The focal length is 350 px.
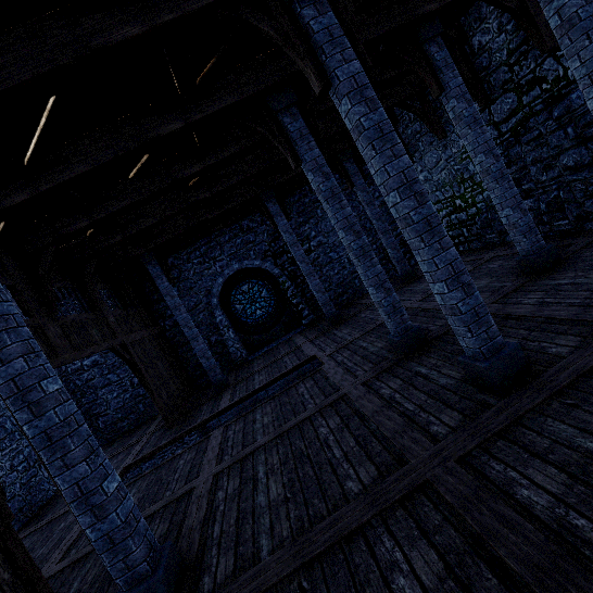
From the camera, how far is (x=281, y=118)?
632 cm

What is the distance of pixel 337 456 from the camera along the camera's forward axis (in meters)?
4.65

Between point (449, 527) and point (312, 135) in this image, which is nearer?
point (449, 527)

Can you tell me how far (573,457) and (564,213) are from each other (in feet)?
24.9

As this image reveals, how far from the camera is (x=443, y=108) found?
10500 millimetres

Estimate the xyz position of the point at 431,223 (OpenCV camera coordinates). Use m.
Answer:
(1.60, -0.87, 4.06)

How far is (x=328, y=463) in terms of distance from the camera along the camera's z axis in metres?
4.62

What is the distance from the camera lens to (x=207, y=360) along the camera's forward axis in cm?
1213

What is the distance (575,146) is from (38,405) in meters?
10.2

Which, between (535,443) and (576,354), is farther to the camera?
(576,354)

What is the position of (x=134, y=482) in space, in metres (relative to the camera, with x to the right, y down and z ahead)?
(-3.66, 4.20, 8.03)

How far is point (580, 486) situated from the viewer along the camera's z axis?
2.58m

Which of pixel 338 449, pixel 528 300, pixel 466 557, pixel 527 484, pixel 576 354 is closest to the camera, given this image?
pixel 466 557

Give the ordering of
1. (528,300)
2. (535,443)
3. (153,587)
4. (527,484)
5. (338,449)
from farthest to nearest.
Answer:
1. (528,300)
2. (338,449)
3. (153,587)
4. (535,443)
5. (527,484)

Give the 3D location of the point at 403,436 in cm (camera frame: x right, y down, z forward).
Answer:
(131, 169, 424)

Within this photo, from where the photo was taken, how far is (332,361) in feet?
28.7

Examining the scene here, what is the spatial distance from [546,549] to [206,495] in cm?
464

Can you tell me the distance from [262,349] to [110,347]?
760 cm

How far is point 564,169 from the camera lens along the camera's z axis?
7740mm

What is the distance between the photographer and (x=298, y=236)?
1531cm

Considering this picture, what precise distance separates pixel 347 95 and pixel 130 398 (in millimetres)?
14390

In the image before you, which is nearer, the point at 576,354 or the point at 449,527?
the point at 449,527

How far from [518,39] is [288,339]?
11.9 m
